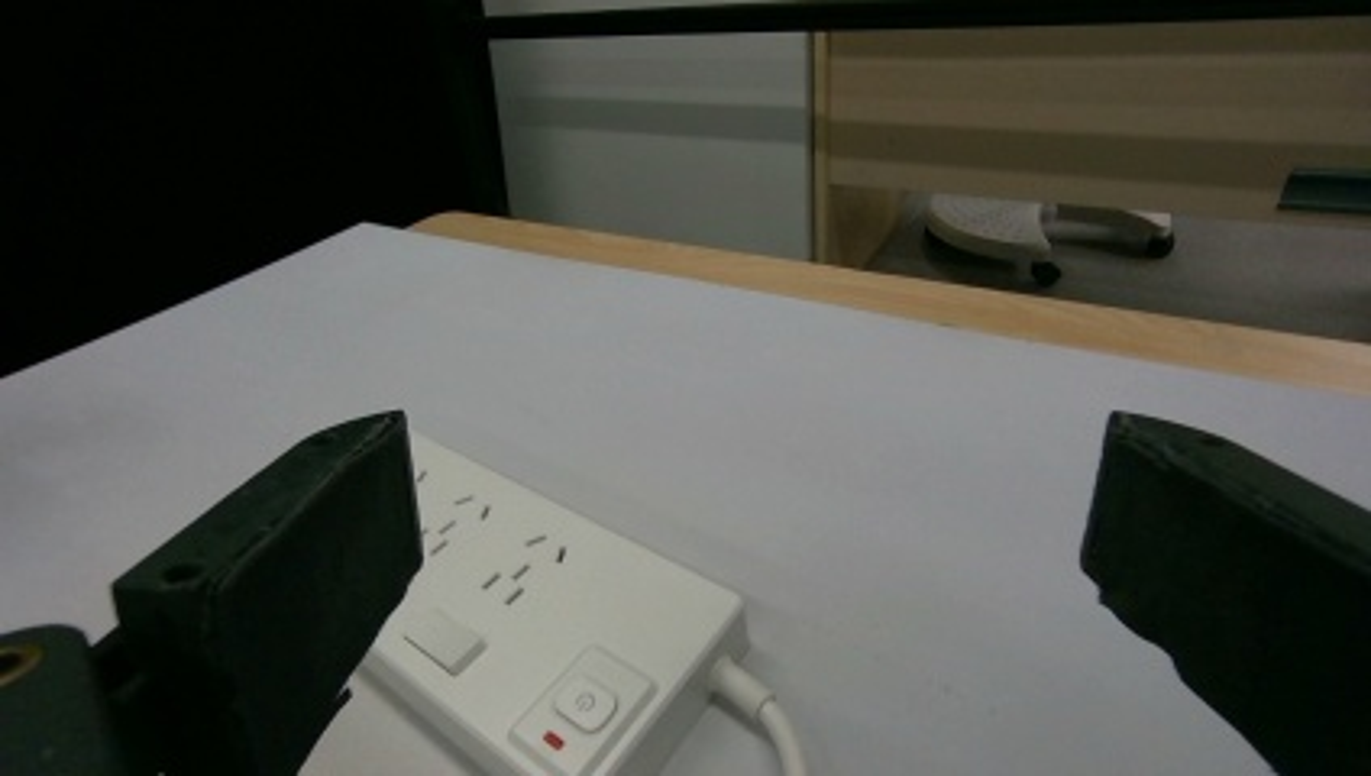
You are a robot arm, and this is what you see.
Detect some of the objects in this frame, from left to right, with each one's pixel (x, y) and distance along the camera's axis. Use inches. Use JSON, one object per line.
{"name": "white power strip", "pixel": [531, 635], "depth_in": 9.1}
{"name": "wooden cabinet", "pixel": [1194, 118], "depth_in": 46.4}

